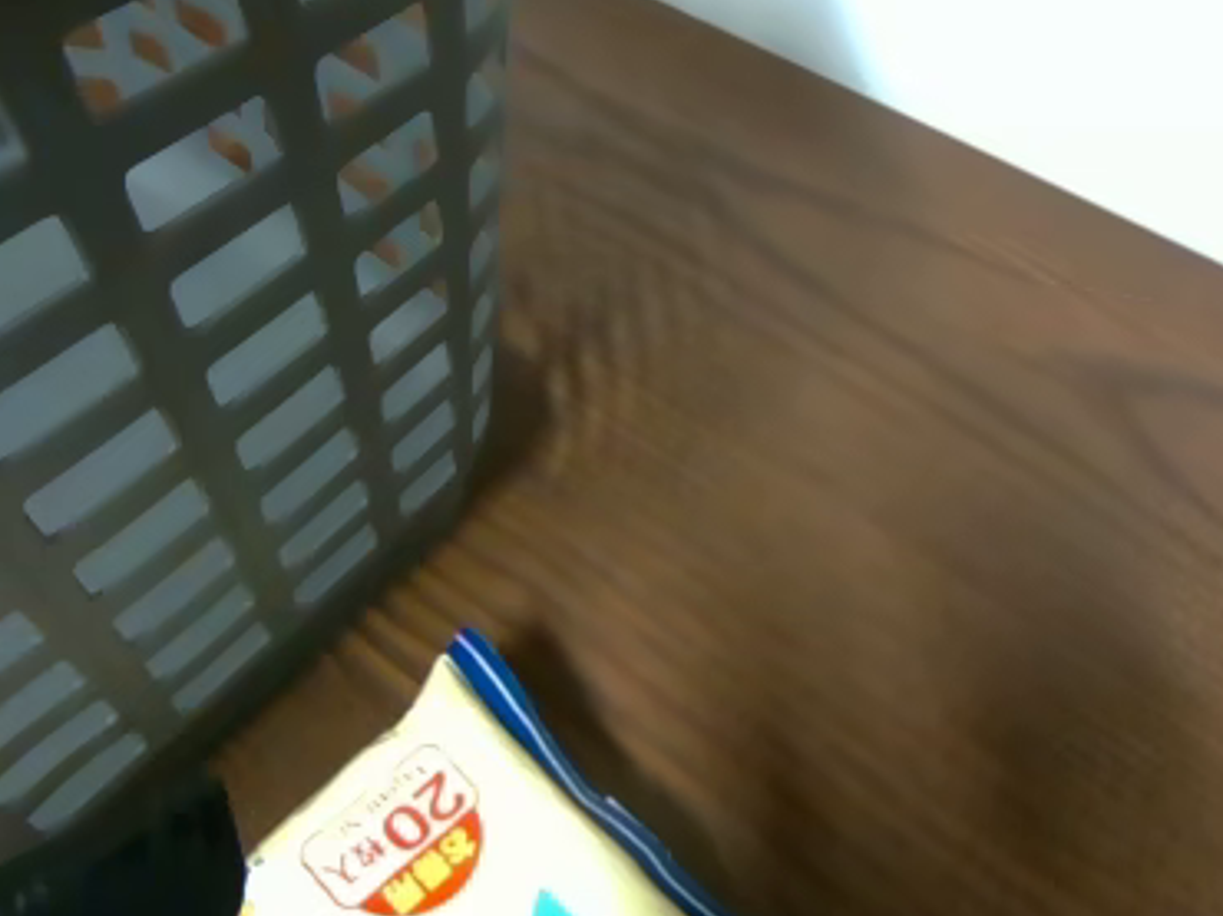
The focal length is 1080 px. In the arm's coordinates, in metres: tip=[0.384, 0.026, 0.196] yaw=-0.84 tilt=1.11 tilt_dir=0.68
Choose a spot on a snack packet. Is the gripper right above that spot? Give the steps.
Snack packet: pixel (474, 904)
Going straight down, the gripper lands: below the picture
Error right in the picture: about -0.041 m
Error up in the picture: about 0.035 m
Picture right, in the arm's axes = (cos(yaw), sin(yaw)) = (cos(-0.84), sin(-0.84)) = (0.667, -0.745)
Picture up, in the arm's axes = (-sin(yaw), cos(yaw)) = (0.745, 0.667)
Move = error right * picture right + error up * picture up = -0.041 * (0.667, -0.745) + 0.035 * (0.745, 0.667) = (-0.001, 0.054) m
Goal = tip + move = (0.384, 0.026) + (-0.001, 0.054) = (0.383, 0.080) m
Length of the move = sqrt((-0.001)^2 + 0.054^2) = 0.054 m
Lined up (within 0.02 m)? 0.054 >= 0.02, so no
